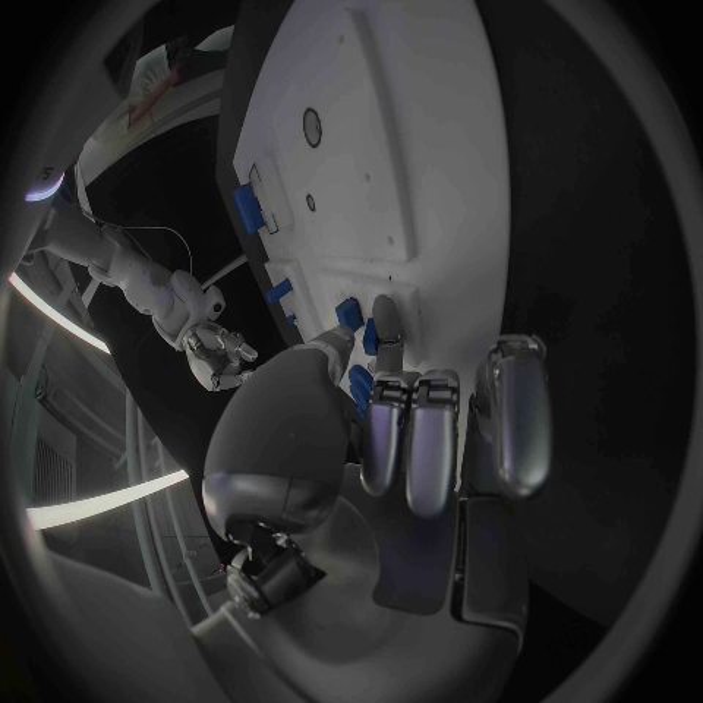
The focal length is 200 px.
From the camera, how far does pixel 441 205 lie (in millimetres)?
80

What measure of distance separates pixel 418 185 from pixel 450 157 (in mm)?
21

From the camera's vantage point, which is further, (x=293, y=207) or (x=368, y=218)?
(x=293, y=207)

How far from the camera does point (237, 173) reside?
0.881 ft

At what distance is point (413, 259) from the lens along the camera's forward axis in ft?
0.361

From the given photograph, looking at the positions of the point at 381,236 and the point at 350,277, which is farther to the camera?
the point at 350,277

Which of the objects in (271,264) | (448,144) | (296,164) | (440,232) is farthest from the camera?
(271,264)

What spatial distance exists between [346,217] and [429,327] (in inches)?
3.21

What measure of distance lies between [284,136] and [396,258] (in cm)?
12.9

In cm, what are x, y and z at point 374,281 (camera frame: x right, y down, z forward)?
(1.4, -4.2, 14.1)

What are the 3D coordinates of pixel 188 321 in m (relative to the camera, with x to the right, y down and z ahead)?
(-0.338, -0.052, 0.320)

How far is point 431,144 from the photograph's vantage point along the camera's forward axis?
6.6 centimetres

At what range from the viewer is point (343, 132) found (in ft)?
0.279

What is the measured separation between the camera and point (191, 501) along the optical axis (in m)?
1.743

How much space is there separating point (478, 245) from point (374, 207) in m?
0.058

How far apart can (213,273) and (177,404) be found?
0.832m

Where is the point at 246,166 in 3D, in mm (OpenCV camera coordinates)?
(-164, -227, 226)

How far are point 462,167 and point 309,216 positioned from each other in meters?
0.132

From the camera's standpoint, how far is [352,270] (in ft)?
0.541

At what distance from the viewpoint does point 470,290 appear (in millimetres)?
90

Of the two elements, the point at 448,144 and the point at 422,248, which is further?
the point at 422,248

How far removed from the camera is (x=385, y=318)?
0.421 feet

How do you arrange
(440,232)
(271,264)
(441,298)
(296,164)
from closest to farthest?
1. (440,232)
2. (441,298)
3. (296,164)
4. (271,264)
